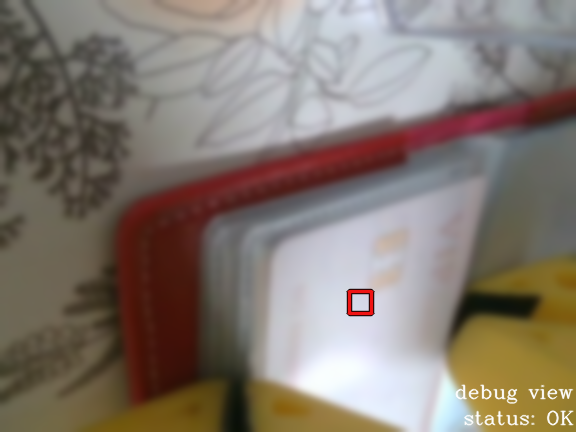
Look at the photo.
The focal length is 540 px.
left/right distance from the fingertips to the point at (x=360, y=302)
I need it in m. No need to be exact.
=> right: 0.02 metres
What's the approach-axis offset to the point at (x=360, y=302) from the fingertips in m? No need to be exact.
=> 0.01 metres
